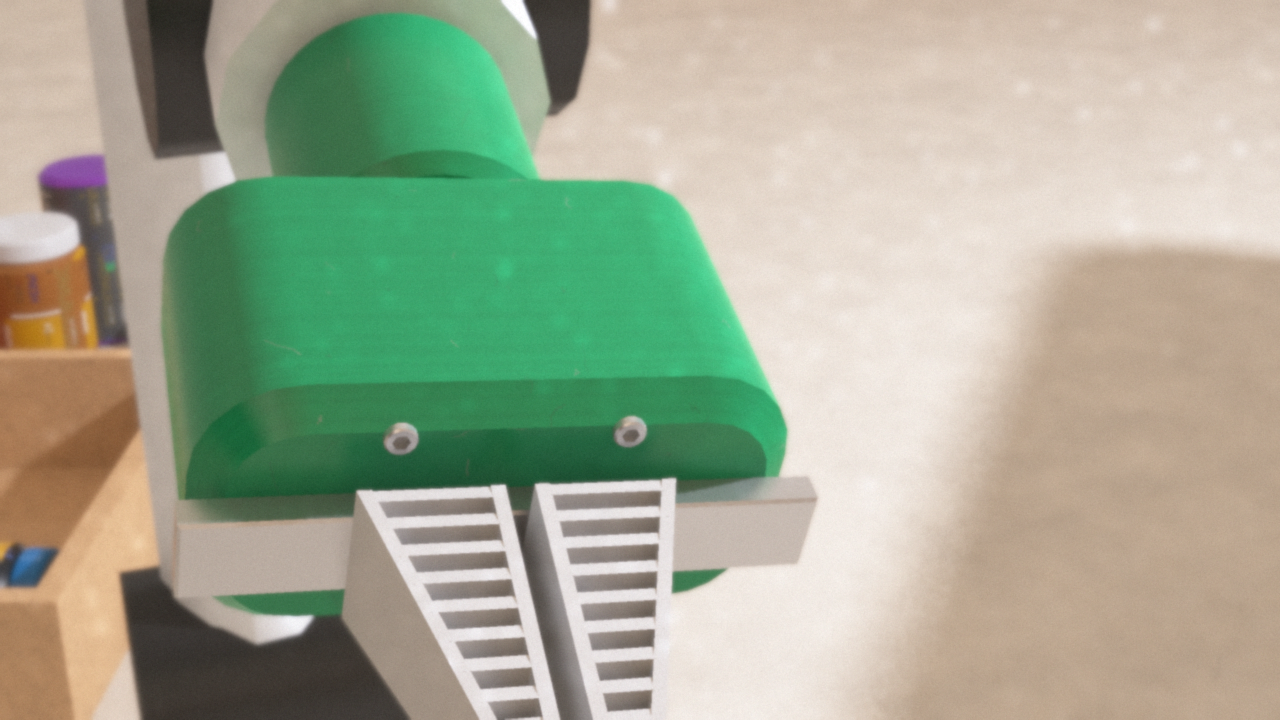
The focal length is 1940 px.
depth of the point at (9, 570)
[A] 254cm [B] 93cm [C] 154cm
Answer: B
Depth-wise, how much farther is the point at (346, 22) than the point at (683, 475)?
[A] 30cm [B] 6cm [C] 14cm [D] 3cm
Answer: B
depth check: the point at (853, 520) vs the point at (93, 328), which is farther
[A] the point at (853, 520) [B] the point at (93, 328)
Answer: B
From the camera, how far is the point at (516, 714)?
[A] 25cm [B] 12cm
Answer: A
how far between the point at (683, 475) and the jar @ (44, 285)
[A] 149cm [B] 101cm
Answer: B
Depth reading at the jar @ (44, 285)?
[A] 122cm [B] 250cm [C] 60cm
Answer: A
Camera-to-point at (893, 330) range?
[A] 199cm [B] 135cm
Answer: B
